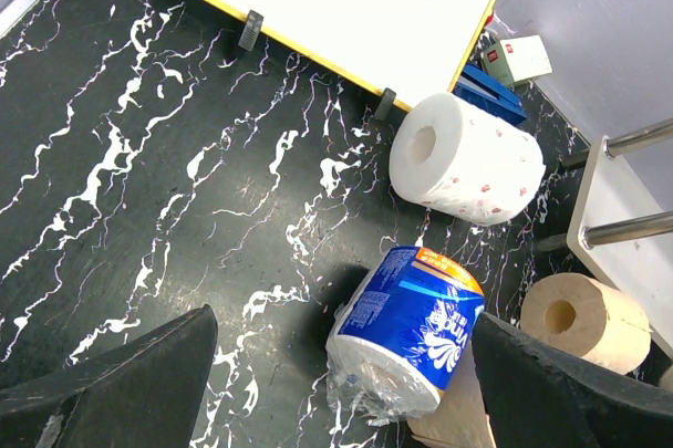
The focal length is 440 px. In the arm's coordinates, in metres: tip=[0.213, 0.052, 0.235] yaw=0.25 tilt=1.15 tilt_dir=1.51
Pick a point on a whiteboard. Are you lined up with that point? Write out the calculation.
Whiteboard: at (406, 44)
Where the gripper would land if lowered vertically: (182, 331)
Error right in the image ≈ 0.180 m
Error up in the image ≈ 0.283 m
Image right, in the arm's axes = (cos(yaw), sin(yaw)) = (cos(0.25), sin(0.25)) = (0.969, 0.247)
Image up, in the arm's axes = (-sin(yaw), cos(yaw)) = (-0.247, 0.969)
Move = error right × image right + error up × image up = 0.180 × (0.969, 0.247) + 0.283 × (-0.247, 0.969) = (0.105, 0.319) m
Goal = tip + move = (0.213, 0.052) + (0.105, 0.319) = (0.318, 0.371) m
Distance to move = √(0.105² + 0.319²) = 0.336 m
Lined up (within 0.02 m)? 0.336 ≥ 0.02, so no
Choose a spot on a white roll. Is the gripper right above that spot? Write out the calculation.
White roll: at (461, 162)
Where the gripper would land if lowered vertically: (182, 331)
Error right in the image ≈ 0.205 m
Error up in the image ≈ 0.151 m
Image right, in the arm's axes = (cos(yaw), sin(yaw)) = (cos(0.25), sin(0.25)) = (0.969, 0.247)
Image up, in the arm's axes = (-sin(yaw), cos(yaw)) = (-0.247, 0.969)
Move = error right × image right + error up × image up = 0.205 × (0.969, 0.247) + 0.151 × (-0.247, 0.969) = (0.161, 0.197) m
Goal = tip + move = (0.213, 0.052) + (0.161, 0.197) = (0.374, 0.249) m
Distance to move = √(0.161² + 0.197²) = 0.254 m
Lined up (within 0.02 m)? 0.254 ≥ 0.02, so no
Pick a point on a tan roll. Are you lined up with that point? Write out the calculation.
Tan roll: at (573, 313)
Where the gripper would land if lowered vertically: (182, 331)
Error right in the image ≈ 0.414 m
Error up in the image ≈ 0.025 m
Image right, in the arm's axes = (cos(yaw), sin(yaw)) = (cos(0.25), sin(0.25)) = (0.969, 0.247)
Image up, in the arm's axes = (-sin(yaw), cos(yaw)) = (-0.247, 0.969)
Move = error right × image right + error up × image up = 0.414 × (0.969, 0.247) + 0.025 × (-0.247, 0.969) = (0.395, 0.126) m
Goal = tip + move = (0.213, 0.052) + (0.395, 0.126) = (0.608, 0.178) m
Distance to move = √(0.395² + 0.126²) = 0.415 m
Lined up (within 0.02 m)? 0.415 ≥ 0.02, so no
